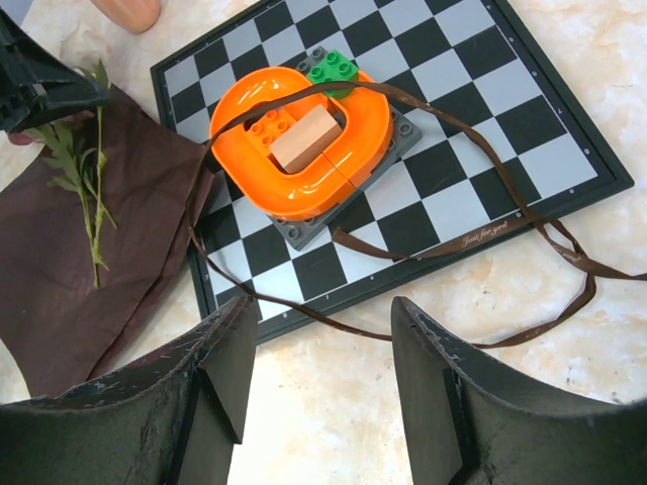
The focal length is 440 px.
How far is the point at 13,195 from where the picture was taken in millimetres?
496

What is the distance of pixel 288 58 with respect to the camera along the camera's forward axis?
395mm

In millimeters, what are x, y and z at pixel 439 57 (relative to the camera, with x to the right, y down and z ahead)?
(91, -145, 340)

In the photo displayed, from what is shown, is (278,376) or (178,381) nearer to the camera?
(178,381)

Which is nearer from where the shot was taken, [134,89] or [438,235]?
[438,235]

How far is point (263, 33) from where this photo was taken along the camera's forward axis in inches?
16.32

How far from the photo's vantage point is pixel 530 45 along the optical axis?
0.314 metres

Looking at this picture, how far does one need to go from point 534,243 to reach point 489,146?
0.242 feet

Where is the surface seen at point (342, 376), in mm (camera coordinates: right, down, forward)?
(14, 98, 318)

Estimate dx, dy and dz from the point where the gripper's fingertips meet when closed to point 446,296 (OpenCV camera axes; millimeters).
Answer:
(88, 17, 159)

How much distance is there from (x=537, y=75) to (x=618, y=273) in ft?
0.486

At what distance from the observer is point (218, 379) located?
9.9 centimetres

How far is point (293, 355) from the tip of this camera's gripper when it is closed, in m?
0.199

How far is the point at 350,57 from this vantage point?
0.370 meters

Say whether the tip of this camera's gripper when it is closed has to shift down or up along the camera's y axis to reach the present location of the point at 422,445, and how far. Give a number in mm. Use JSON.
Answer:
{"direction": "down", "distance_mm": 26}

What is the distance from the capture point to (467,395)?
0.072 meters

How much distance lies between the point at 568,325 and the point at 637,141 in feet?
0.443

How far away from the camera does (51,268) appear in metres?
0.451

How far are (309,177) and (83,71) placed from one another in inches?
14.59

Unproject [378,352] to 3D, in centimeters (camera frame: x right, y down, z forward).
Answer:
(4.0, 7.9, 31.3)

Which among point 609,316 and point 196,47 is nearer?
point 609,316

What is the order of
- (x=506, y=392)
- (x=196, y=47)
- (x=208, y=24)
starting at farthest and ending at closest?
(x=208, y=24) → (x=196, y=47) → (x=506, y=392)

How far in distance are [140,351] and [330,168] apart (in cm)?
23.5

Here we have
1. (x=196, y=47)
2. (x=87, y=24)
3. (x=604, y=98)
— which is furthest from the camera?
(x=87, y=24)

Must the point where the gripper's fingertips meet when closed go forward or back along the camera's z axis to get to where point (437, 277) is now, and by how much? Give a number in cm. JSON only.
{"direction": "forward", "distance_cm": 16.5}

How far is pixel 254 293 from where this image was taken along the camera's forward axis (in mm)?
338

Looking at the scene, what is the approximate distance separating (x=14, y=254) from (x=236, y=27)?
33.7cm
